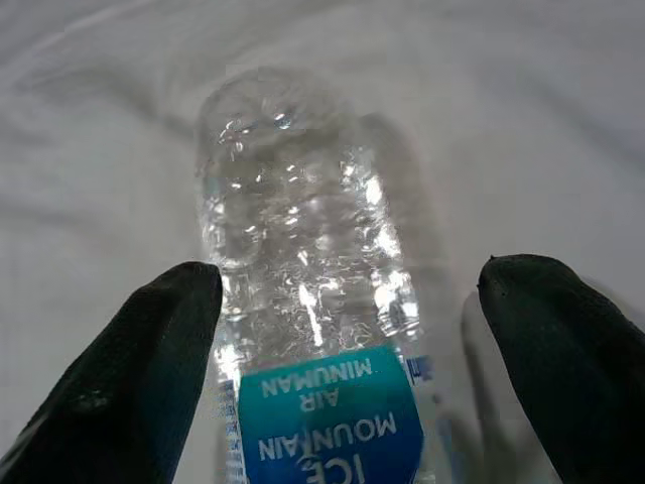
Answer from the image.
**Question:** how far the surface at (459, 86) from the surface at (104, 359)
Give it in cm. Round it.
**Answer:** Close to 12cm.

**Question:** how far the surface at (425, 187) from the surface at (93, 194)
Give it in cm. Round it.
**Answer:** Close to 14cm.

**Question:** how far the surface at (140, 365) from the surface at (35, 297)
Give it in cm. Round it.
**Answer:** Close to 14cm.

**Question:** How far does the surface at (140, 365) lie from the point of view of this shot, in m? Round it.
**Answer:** Roughly 0.06m from the viewpoint.

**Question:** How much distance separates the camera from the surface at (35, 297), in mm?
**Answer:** Close to 167mm.

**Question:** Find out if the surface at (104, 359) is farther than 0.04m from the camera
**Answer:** yes

